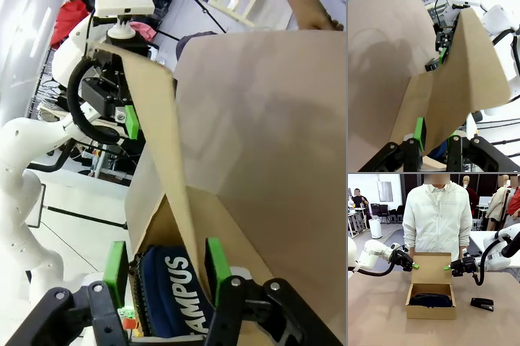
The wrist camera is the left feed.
How far is the surface at x=130, y=218 away from the pouch at x=172, y=295, in centimetres? Tell me briefly.
=> Just about 50.2 cm.
How far is the surface at x=78, y=229 away from the surface at x=114, y=213, in centimetres? Tell me briefly.
=> Just about 30.8 cm.
How far is the surface at x=24, y=91 away from the surface at x=67, y=31, in centimetres? Tell me briefly.
=> Just about 397.3 cm.
How far is the surface at x=328, y=26 away from the surface at x=63, y=309, in centimetres? Tell me briefly.
=> Just about 47.3 cm.
The pouch at x=172, y=295 — depth, in centimetres? Answer in a sentence.
=> It's 29.7 cm away.
